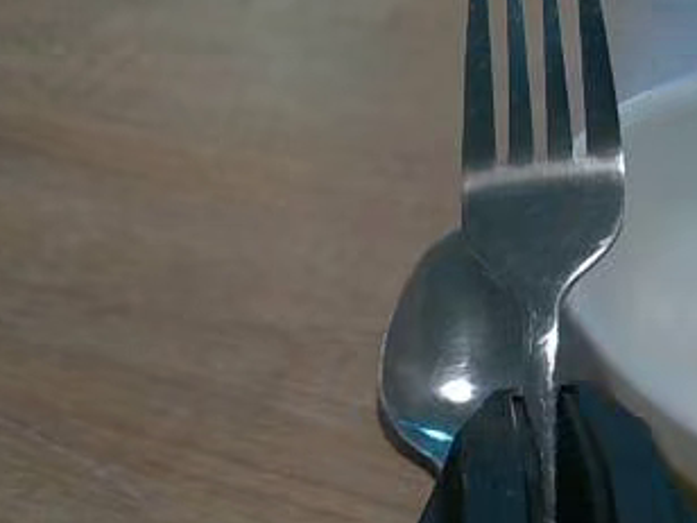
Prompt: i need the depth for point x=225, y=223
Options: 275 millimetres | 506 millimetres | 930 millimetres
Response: 275 millimetres

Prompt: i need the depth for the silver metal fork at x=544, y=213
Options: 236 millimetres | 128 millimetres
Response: 128 millimetres

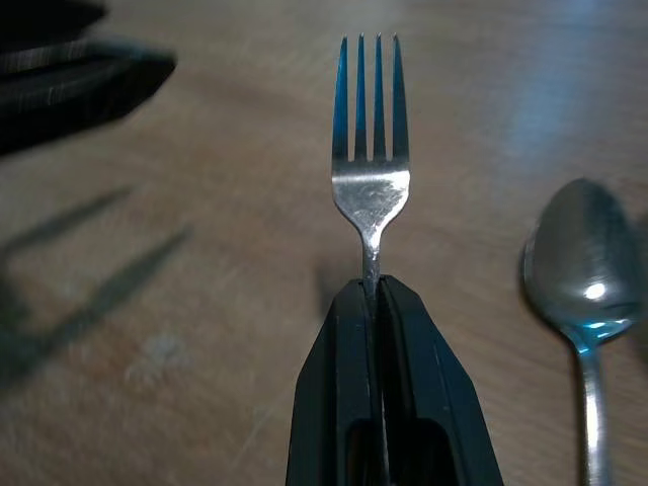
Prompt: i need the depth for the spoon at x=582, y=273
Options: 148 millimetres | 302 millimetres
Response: 148 millimetres

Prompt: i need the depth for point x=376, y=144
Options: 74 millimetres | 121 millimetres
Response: 121 millimetres

